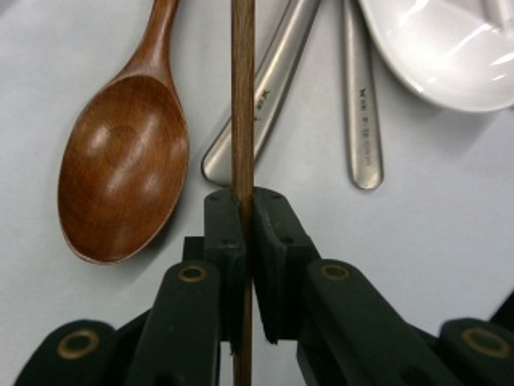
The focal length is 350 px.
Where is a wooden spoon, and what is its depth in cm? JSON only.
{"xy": [122, 164], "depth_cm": 12.3}
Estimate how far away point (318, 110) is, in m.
0.137
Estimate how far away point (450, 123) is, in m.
0.139
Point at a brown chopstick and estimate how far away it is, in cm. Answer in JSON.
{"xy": [243, 97], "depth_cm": 9.0}
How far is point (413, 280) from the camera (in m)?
0.131
